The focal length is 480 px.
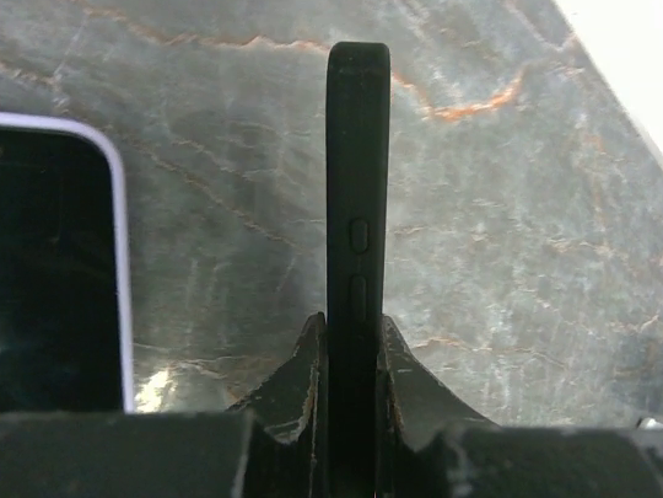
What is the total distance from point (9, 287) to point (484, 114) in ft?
0.728

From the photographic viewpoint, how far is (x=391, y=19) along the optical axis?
0.213m

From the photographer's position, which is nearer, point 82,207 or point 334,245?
point 334,245

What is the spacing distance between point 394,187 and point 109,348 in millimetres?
134

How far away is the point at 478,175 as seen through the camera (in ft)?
0.834

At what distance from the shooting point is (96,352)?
14.6 cm

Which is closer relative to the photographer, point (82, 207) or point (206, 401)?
point (82, 207)

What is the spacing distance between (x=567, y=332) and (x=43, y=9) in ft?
1.079

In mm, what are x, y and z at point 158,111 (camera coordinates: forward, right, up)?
(162, -56, 45)

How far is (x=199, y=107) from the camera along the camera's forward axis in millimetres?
169

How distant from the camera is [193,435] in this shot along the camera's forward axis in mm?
35

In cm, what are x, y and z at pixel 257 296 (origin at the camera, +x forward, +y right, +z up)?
(18.7, -2.8, -1.9)

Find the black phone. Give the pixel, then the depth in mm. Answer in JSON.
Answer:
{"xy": [357, 215], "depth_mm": 92}

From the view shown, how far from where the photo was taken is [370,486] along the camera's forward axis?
103 millimetres

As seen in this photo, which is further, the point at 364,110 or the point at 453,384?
the point at 453,384

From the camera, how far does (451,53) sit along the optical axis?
23.6 centimetres

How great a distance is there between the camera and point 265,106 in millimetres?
183

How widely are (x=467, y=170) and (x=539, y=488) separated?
0.766 ft
